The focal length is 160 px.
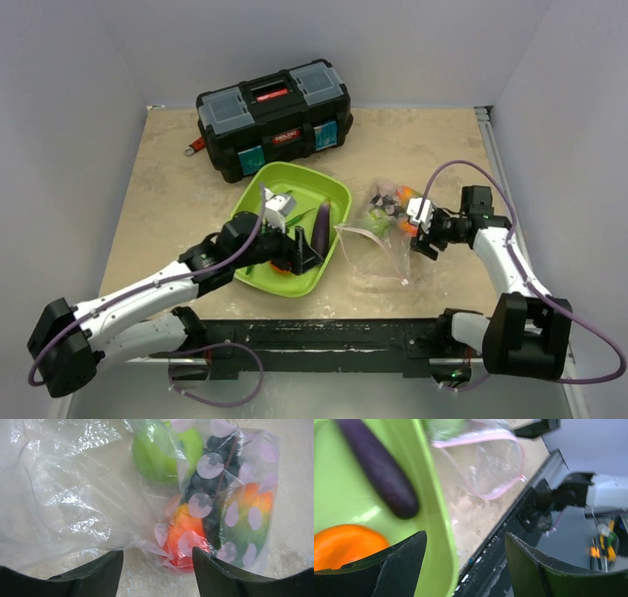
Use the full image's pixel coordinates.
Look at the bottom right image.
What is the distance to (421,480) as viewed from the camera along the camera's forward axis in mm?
238

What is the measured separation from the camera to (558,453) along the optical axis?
630 mm

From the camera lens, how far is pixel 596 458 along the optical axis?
57.1 cm

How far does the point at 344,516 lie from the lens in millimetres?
216

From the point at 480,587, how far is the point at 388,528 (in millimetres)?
211

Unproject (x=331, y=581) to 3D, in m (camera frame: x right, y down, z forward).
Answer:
(-0.044, 0.023, 0.049)

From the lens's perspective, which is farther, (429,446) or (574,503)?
(574,503)

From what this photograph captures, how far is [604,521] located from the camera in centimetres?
78.6

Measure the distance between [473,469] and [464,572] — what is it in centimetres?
22.1

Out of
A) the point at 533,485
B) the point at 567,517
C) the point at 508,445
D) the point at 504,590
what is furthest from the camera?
the point at 567,517

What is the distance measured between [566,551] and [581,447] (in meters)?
0.379

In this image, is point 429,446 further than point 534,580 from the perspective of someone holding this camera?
Yes

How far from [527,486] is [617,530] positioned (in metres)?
0.955

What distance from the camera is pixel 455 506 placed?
32.4 centimetres

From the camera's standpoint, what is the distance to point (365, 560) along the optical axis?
0.083 meters

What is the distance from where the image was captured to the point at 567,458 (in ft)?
2.067

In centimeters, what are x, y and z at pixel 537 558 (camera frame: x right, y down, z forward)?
(3.4, 2.6, 8.4)
